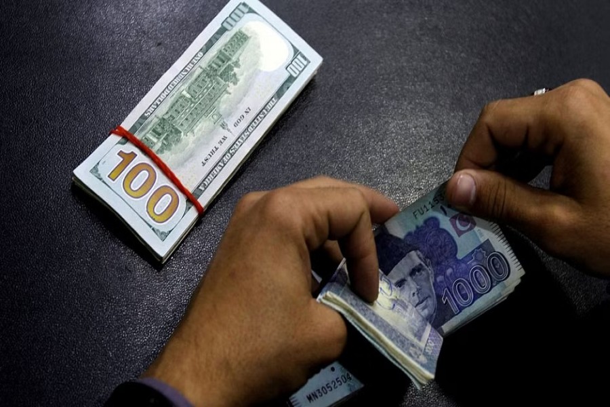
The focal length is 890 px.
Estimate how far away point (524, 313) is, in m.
0.48
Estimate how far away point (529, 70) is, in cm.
52.9
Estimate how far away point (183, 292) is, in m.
0.48
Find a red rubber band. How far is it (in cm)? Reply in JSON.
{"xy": [159, 165], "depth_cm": 49.7}
